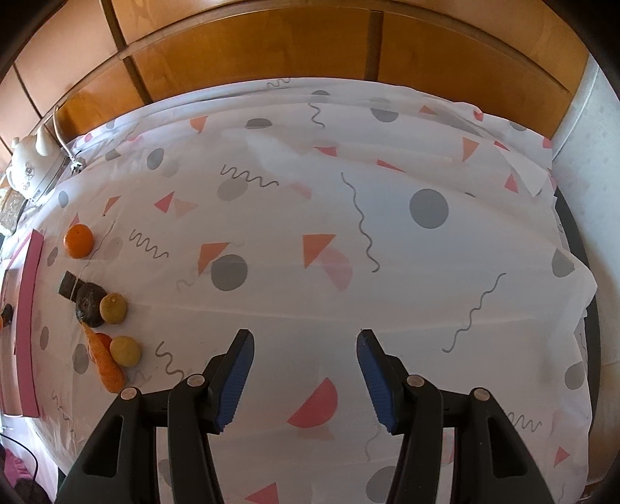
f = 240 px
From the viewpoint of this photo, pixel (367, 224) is 7.3 inches away.
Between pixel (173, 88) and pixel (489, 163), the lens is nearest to pixel (489, 163).
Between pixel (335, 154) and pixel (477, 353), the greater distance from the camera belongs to pixel (335, 154).
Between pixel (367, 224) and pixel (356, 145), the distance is 3.6 inches.
